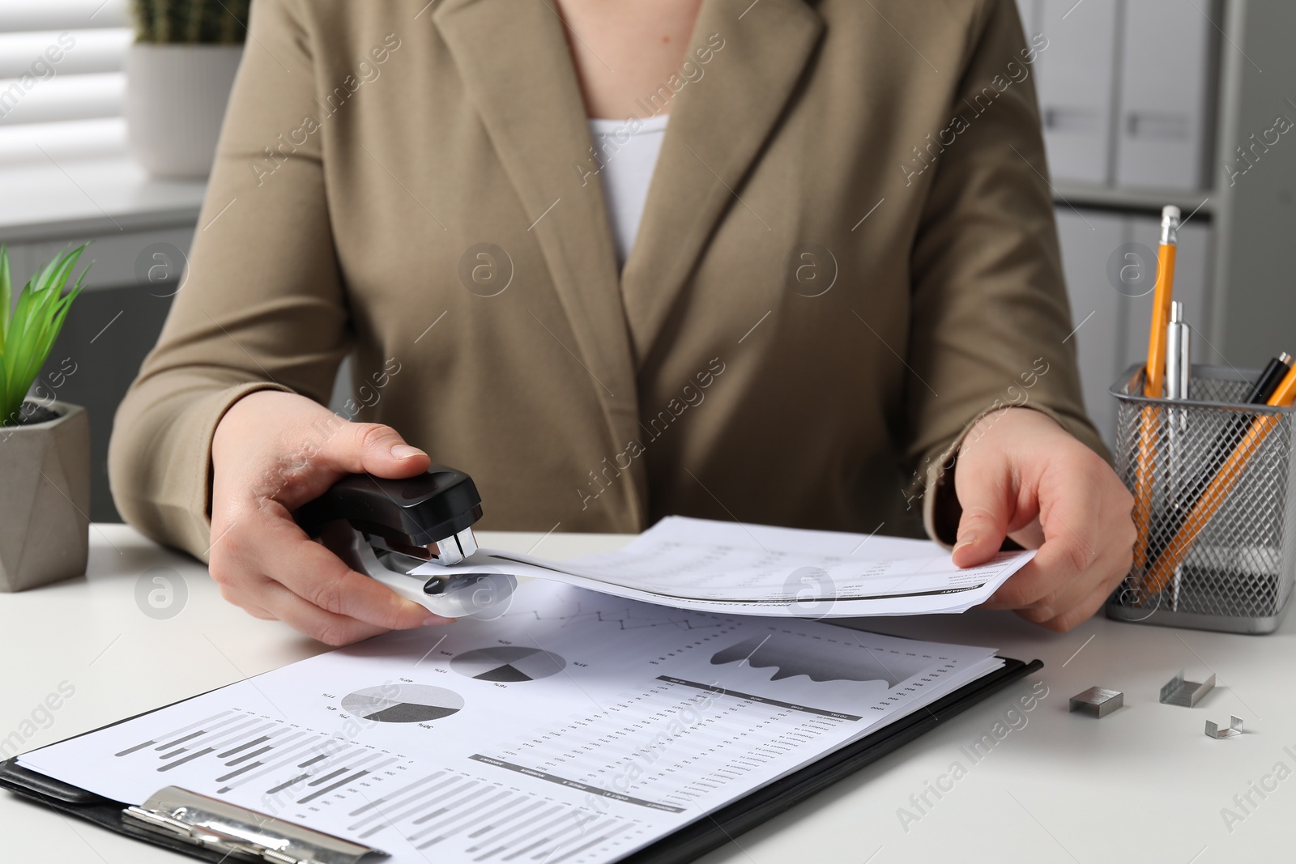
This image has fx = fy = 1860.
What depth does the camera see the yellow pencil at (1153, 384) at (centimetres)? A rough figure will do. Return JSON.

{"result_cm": 87}

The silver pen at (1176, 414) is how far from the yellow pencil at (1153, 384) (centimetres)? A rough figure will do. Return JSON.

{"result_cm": 4}

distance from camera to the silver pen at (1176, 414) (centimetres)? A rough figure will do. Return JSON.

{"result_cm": 83}

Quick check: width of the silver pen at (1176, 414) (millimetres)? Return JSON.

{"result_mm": 8}

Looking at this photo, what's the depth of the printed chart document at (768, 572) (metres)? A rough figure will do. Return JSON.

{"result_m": 0.82}

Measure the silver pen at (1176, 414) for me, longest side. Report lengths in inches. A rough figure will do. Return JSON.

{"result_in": 6}

